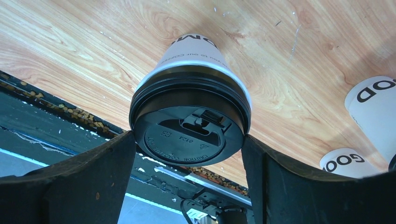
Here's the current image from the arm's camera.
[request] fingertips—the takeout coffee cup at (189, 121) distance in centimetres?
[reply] Close to 2.3 cm.
